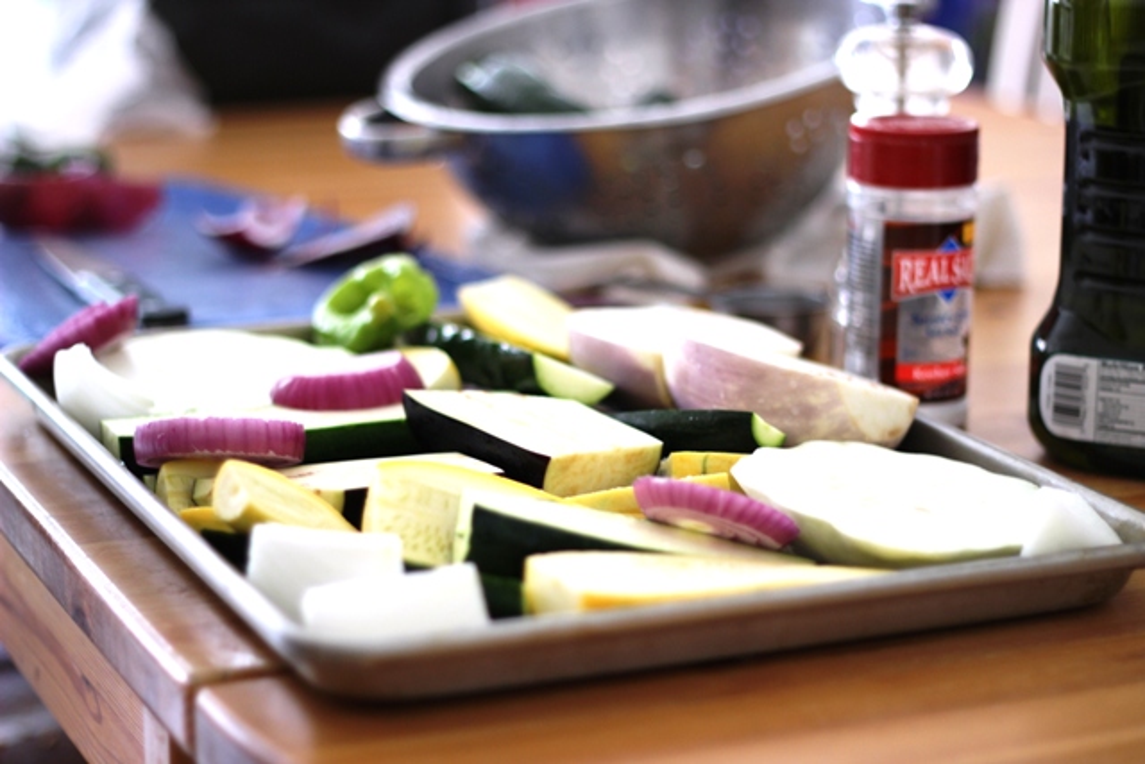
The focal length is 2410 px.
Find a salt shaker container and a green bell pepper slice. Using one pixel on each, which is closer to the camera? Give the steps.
Salt shaker container: pixel (911, 258), depth ≈ 96.6 cm
Green bell pepper slice: pixel (374, 303), depth ≈ 107.2 cm
Comparison: 96.6 < 107.2
Closer: salt shaker container
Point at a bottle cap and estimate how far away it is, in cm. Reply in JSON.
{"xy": [913, 151], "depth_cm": 96.1}
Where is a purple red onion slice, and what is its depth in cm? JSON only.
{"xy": [220, 441], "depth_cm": 87.6}
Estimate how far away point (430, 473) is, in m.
0.83
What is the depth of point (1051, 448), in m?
0.97
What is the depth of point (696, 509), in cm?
80.6
